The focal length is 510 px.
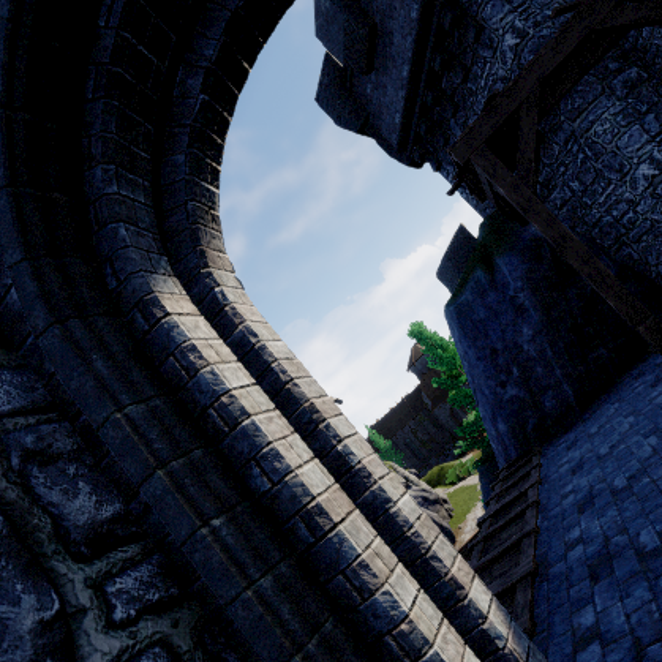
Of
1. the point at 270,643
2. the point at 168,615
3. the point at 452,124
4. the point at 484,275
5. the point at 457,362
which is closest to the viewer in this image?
the point at 270,643

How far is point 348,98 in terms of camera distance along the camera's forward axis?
617 inches

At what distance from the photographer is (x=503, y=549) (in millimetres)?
5177

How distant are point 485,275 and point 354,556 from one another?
9977mm

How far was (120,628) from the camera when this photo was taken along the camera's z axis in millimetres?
1391

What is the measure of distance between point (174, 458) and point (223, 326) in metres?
0.66

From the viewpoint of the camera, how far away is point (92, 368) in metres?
1.47

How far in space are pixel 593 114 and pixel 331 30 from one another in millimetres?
7057

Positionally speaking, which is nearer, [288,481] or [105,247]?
[288,481]

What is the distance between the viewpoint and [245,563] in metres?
1.27

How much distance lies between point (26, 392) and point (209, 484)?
87 cm

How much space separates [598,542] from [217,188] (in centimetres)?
386

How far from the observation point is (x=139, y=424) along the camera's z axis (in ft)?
4.61

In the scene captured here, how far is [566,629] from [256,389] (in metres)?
2.84

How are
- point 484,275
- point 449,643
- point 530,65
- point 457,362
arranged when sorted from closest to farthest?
point 449,643 < point 530,65 < point 484,275 < point 457,362

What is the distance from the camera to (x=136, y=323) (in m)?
1.64

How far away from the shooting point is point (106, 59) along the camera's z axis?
5.54 feet

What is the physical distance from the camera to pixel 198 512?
4.33ft

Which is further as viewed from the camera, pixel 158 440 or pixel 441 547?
pixel 441 547

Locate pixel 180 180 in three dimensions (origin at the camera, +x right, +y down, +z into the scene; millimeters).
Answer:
(-554, -542, 2015)

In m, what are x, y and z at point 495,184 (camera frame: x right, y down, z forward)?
(2.83, -2.43, 8.88)

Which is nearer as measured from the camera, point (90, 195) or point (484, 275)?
point (90, 195)

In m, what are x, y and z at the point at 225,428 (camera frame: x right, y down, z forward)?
(-0.31, 0.30, 1.51)
